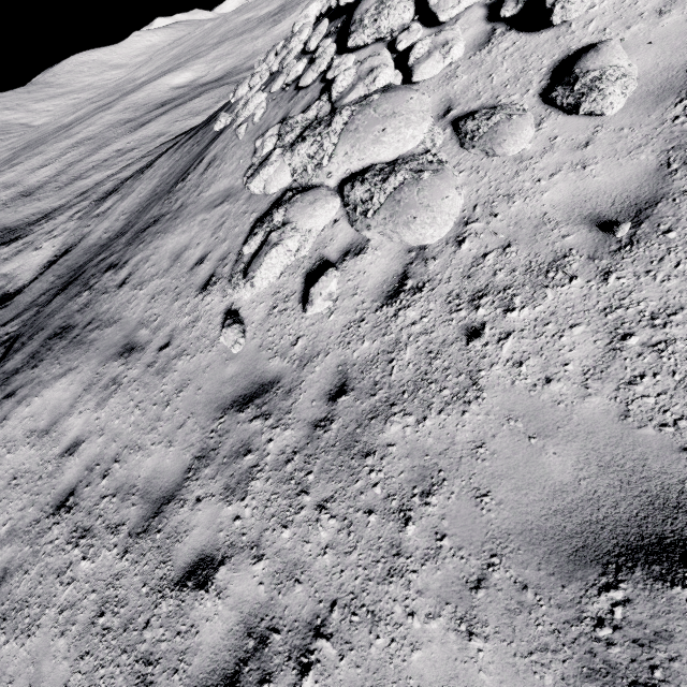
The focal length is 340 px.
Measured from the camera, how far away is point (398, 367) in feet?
12.0

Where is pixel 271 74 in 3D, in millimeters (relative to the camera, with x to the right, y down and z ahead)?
(-2584, -9589, 12250)

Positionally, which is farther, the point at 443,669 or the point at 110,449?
the point at 110,449

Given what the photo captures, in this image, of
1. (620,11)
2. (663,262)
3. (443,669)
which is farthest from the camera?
(620,11)

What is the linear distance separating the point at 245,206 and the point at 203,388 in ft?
13.9

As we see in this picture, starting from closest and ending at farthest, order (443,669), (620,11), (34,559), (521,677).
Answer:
(521,677), (443,669), (620,11), (34,559)

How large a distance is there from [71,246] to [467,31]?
21.7 meters

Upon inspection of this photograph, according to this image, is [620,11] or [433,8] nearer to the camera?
[620,11]

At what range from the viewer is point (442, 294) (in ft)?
12.3

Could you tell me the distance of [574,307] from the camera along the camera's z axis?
9.77 ft

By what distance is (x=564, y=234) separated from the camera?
3.31m

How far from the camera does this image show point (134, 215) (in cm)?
1434

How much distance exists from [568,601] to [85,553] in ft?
17.8

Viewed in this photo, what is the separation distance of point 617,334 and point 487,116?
126 inches

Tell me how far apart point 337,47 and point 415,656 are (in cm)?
1106

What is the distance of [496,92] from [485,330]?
3465 mm

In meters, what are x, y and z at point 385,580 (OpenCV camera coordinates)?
(0.33, 1.85, 2.68)

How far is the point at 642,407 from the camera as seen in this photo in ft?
8.06

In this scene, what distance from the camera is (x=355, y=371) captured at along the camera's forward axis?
12.8 ft

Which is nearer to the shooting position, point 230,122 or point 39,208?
point 230,122

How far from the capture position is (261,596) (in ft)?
10.1

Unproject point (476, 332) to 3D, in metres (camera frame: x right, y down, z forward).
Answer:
(1.30, -0.11, 3.36)

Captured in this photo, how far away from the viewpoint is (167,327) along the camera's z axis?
672cm
